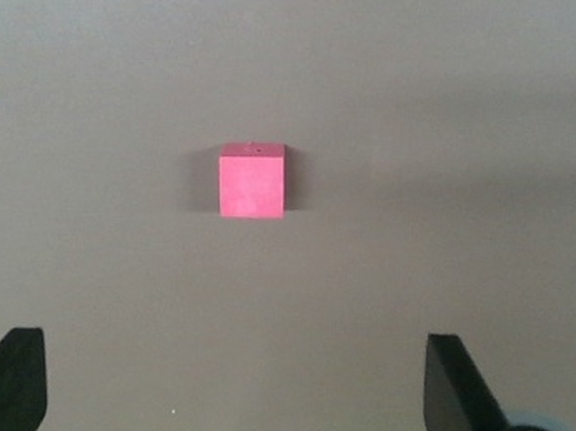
(1) How far ahead of your fingertips is the pinkish-red block, counting only the way the gripper faces? A rough figure will do. Tell me briefly.
Solution: 44 cm along the approach axis.
(2) does the gripper's pointing line pass within 3 cm of the pinkish-red block
(Y/N)
Solution: Y
